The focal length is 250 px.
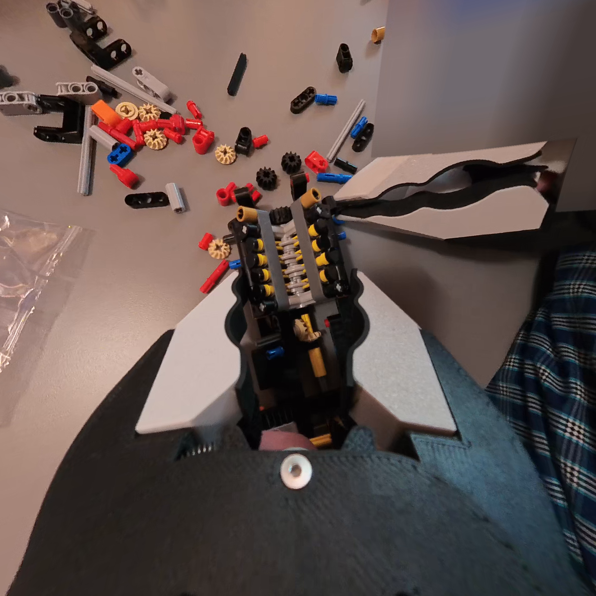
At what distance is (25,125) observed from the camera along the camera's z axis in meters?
0.15

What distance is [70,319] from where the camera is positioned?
0.453 ft

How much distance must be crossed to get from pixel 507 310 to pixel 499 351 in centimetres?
3.0

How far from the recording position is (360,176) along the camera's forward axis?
13.5cm

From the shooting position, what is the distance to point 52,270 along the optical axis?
0.13 meters

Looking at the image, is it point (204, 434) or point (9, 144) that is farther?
point (9, 144)

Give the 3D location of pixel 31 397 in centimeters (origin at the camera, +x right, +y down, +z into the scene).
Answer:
(-13.9, 5.2, 13.1)

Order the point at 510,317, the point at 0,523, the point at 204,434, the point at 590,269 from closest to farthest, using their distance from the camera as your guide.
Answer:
the point at 204,434 → the point at 0,523 → the point at 590,269 → the point at 510,317

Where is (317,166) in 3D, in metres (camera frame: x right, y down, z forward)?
(0.013, -0.087, 0.165)

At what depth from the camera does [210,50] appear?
0.563 ft

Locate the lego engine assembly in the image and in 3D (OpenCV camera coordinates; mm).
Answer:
(290, 258), at (-4, -22, 135)

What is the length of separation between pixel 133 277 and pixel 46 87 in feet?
0.42

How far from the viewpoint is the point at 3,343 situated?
0.404 feet

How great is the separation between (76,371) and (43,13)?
224 mm

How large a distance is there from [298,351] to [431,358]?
73 millimetres

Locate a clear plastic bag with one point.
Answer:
[25,274]

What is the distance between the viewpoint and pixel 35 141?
0.483 feet

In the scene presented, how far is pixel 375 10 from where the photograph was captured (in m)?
0.20

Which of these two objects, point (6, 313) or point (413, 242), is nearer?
point (6, 313)
